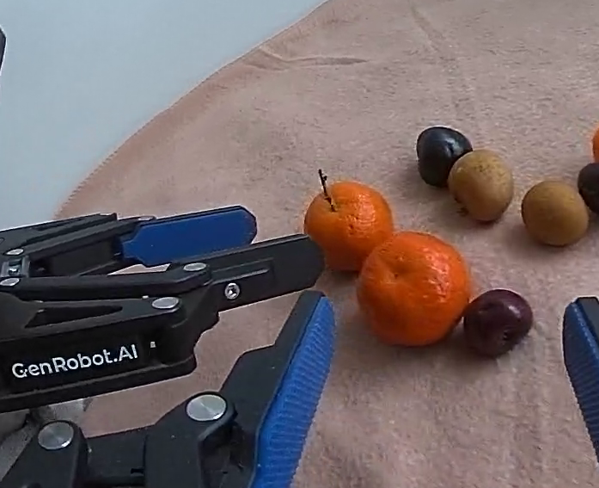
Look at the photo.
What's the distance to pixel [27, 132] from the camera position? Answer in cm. About 31.7 cm from the camera.
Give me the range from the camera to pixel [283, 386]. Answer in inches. Around 3.7 in.
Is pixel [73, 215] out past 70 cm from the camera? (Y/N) N
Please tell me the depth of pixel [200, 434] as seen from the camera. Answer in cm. 8.1 cm from the camera.
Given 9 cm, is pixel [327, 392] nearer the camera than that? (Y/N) N
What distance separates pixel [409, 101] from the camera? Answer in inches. That's 11.1 in.
